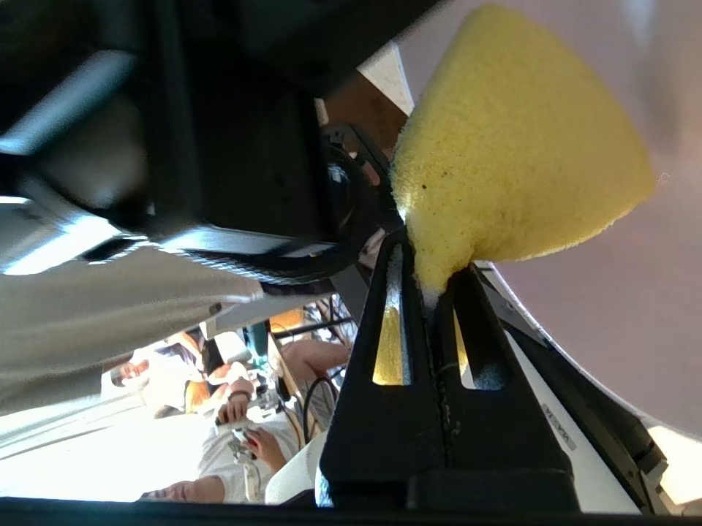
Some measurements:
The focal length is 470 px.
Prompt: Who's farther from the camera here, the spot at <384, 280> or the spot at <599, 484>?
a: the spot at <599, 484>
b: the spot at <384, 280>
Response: a

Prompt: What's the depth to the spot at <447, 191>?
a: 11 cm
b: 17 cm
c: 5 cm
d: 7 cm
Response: a

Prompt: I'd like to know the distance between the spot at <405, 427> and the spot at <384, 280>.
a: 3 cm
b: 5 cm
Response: b

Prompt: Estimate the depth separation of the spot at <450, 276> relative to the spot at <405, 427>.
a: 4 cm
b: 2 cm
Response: a

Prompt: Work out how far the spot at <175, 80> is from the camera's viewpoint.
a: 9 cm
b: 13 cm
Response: a

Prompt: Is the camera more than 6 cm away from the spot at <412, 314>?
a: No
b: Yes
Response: b

